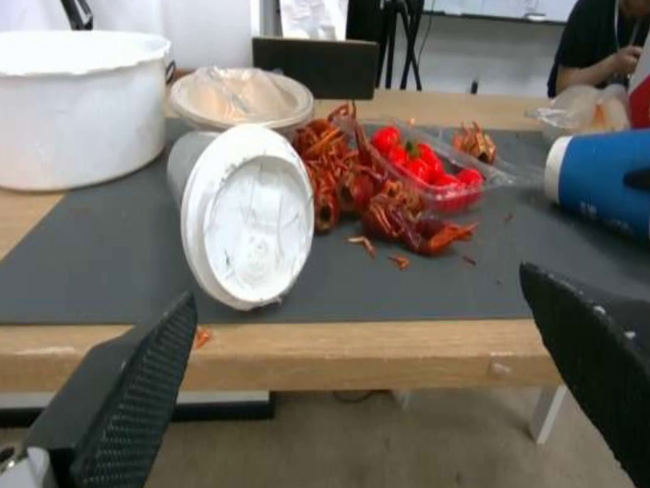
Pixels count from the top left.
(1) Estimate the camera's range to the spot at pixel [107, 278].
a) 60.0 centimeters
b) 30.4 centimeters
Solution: b) 30.4 centimeters
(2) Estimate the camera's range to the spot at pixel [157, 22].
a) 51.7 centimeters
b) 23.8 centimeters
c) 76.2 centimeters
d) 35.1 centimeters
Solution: c) 76.2 centimeters
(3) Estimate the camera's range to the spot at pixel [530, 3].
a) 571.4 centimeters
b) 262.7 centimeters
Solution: b) 262.7 centimeters
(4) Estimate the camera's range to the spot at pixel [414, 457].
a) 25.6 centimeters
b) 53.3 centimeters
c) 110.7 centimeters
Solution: c) 110.7 centimeters
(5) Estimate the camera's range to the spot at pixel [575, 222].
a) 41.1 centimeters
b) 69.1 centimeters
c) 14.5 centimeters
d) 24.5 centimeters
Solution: a) 41.1 centimeters
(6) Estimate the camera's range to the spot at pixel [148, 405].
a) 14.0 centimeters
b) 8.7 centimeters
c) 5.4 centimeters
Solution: b) 8.7 centimeters
